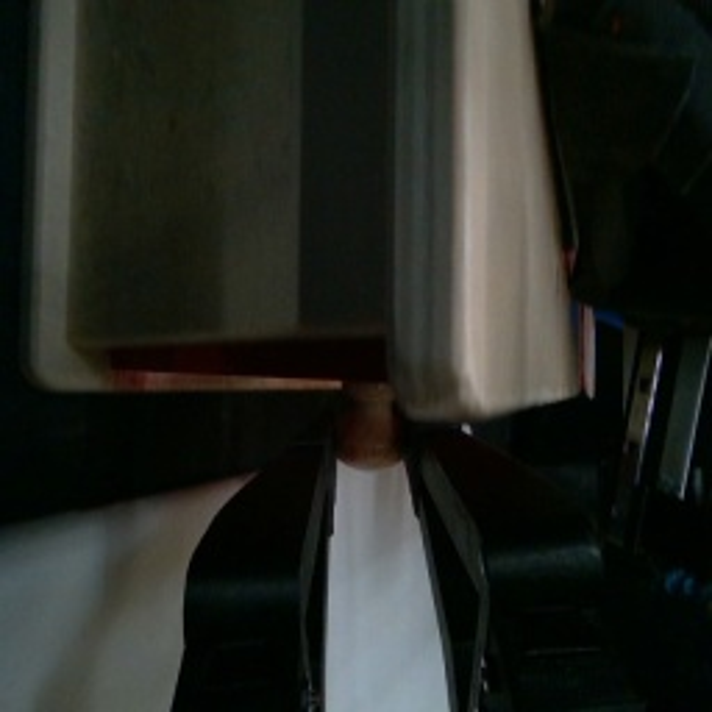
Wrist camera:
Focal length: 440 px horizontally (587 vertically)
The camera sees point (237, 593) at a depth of 7.2 centimeters.
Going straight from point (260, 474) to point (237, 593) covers 3.1 centimeters.
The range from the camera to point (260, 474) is 10.1 centimeters.
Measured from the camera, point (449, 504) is 9.8 centimeters away.
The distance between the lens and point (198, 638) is 7.1 centimeters.
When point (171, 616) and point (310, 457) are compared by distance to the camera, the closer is point (310, 457).
